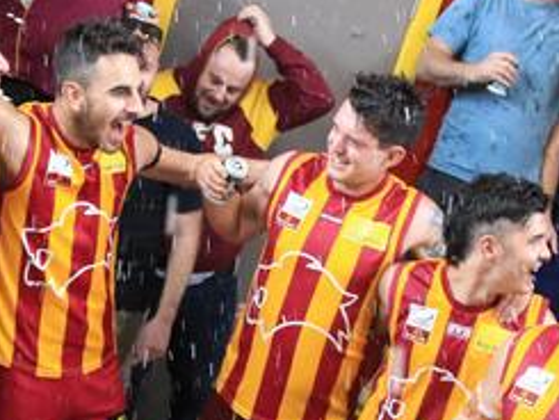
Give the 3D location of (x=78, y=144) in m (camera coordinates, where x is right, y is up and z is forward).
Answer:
(-0.59, 0.19, 4.66)

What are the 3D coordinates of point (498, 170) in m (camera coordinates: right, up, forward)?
(0.96, 0.18, 6.95)

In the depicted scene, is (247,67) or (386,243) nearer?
(386,243)

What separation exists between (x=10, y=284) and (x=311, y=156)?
3.47ft

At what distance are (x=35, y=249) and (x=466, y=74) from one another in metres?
2.83

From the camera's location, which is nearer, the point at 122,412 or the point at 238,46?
the point at 122,412

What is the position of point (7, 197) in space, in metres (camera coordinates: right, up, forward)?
(-0.79, 0.04, 4.61)

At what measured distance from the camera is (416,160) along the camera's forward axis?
7.61 m

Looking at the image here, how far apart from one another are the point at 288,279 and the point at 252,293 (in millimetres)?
198

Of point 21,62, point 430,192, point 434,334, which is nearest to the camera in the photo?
point 434,334

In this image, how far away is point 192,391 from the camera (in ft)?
19.8

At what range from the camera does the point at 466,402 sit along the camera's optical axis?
14.8 ft

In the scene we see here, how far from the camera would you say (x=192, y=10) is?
717 centimetres

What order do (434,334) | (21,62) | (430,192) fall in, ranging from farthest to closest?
(430,192)
(21,62)
(434,334)

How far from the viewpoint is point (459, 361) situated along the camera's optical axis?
4.62 m

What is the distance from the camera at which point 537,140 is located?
705 cm

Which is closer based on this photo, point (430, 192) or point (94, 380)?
point (94, 380)

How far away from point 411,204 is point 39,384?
1.27 metres

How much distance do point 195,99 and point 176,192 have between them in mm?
567

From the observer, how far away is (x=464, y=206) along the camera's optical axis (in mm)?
4682

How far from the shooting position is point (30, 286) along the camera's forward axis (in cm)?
466

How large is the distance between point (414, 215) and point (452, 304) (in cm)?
38

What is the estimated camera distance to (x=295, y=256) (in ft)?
15.9
